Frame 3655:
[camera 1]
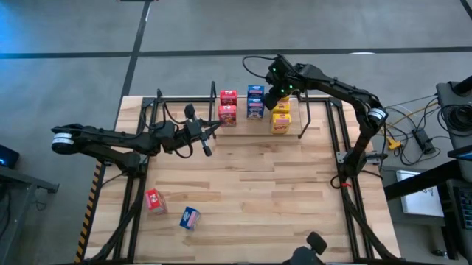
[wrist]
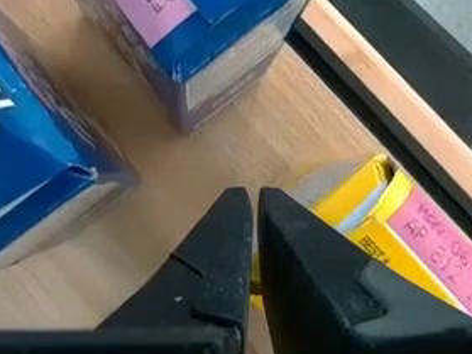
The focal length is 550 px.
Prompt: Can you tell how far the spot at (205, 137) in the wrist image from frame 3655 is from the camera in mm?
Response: 230mm

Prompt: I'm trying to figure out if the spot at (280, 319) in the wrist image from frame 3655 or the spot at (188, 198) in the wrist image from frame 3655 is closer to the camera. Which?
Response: the spot at (280, 319) in the wrist image from frame 3655

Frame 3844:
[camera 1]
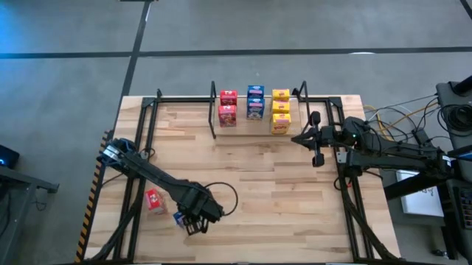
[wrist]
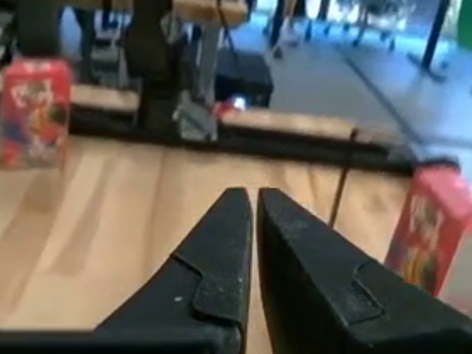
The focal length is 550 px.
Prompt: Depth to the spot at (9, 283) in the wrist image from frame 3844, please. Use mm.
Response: 470mm

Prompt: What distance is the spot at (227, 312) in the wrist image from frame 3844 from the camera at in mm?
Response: 63mm

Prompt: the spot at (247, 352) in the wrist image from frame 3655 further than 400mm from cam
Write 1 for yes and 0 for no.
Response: 0

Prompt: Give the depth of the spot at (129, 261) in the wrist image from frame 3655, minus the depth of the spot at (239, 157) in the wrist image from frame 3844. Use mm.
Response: -538mm

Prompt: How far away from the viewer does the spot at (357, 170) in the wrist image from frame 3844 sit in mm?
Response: 792mm

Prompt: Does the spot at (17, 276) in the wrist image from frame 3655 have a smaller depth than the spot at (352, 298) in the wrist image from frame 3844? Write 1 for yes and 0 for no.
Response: 0

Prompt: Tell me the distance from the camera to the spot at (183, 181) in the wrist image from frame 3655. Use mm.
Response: 229mm

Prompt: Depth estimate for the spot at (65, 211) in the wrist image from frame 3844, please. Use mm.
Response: 577mm

